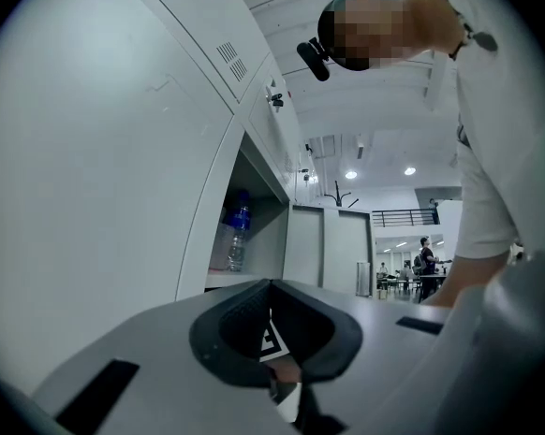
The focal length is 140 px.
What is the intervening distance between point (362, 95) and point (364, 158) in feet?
13.889

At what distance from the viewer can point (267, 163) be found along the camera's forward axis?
0.844 ft

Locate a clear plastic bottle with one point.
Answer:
[236, 237]

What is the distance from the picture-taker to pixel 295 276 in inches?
13.34

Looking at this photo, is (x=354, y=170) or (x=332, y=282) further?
(x=354, y=170)

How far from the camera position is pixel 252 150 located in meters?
0.222

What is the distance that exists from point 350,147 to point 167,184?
5.643 meters

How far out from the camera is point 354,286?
1.085ft

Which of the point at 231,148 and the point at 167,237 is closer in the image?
the point at 167,237

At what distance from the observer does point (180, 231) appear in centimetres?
9.8

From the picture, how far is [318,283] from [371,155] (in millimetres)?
5463

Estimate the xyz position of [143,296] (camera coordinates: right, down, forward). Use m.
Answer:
(-0.084, 0.054, 0.066)

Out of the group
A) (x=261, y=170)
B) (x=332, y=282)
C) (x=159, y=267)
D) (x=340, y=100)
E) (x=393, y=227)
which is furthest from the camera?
(x=393, y=227)

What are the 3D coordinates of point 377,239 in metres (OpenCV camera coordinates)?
(4.322, 0.946, 5.095)

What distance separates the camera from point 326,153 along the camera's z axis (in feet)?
15.861

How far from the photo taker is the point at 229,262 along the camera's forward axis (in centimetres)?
34.1

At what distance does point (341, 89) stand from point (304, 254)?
1725 mm

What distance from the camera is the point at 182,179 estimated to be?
3.90 inches
